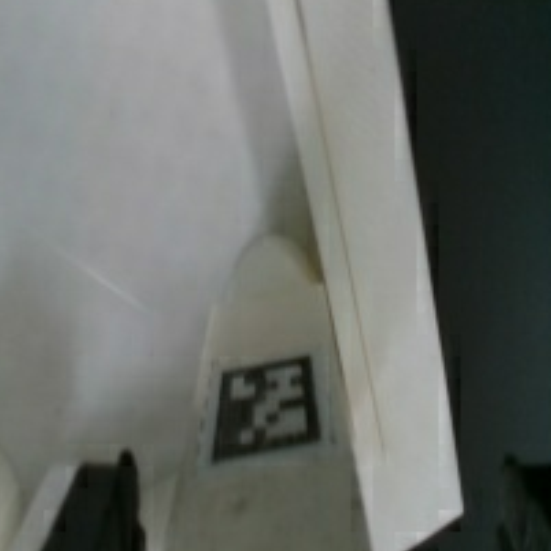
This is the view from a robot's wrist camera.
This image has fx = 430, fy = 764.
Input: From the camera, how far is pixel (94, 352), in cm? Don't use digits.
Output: fifteen centimetres
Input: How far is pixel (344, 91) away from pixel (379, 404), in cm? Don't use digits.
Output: five centimetres
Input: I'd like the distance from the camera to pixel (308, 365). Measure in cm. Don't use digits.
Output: eight centimetres
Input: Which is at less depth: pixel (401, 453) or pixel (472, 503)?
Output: pixel (401, 453)
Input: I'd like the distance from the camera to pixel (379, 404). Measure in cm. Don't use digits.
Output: twelve centimetres
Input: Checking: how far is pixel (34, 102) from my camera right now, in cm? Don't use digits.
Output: thirteen centimetres
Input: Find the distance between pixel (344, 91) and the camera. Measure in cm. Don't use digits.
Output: eleven centimetres
